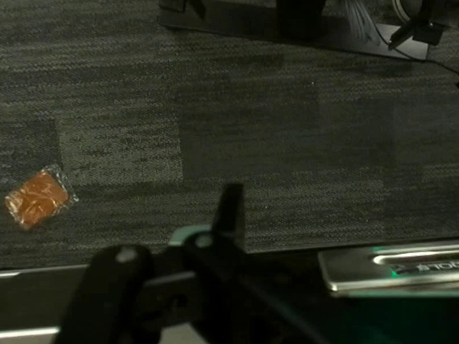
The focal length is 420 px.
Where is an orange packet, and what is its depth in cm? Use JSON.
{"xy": [38, 198], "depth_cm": 117.9}
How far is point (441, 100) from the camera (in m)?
1.141
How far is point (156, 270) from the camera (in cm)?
11.0
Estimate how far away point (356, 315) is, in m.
0.078
